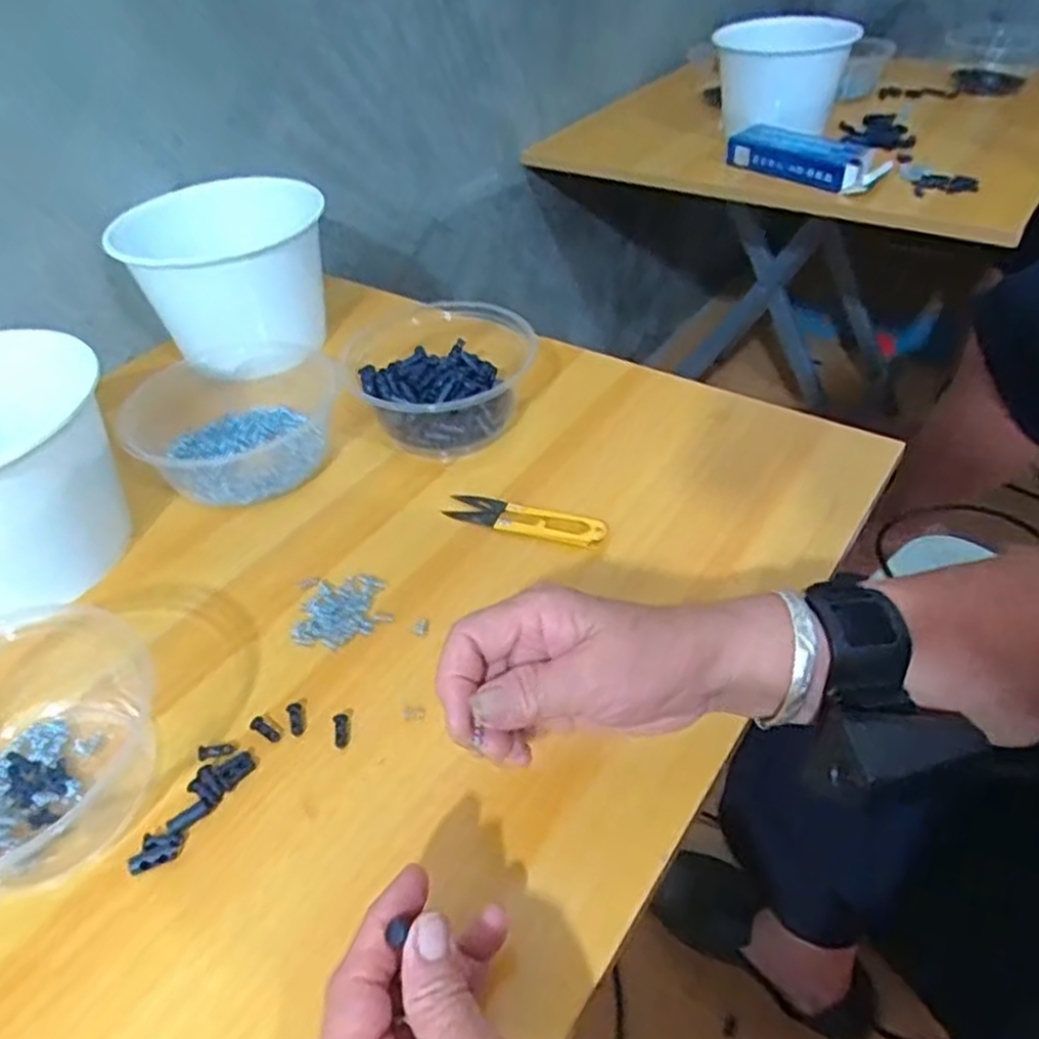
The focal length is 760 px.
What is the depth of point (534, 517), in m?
0.469
